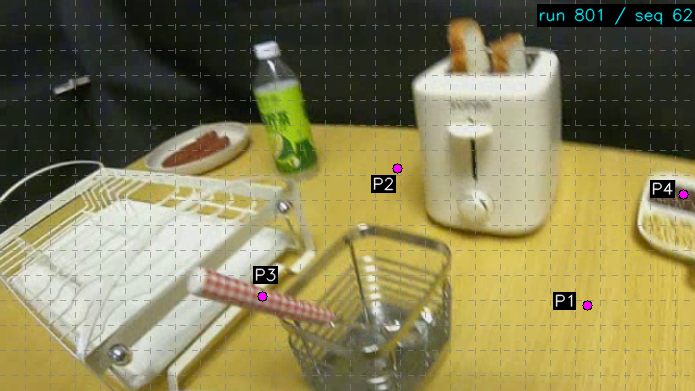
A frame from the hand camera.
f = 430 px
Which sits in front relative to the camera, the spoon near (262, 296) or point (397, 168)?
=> the spoon near (262, 296)
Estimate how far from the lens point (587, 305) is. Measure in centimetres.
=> 29.5 centimeters
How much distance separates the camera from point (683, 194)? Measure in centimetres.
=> 38.1 centimeters
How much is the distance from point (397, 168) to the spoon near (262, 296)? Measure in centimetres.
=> 40.7 centimeters
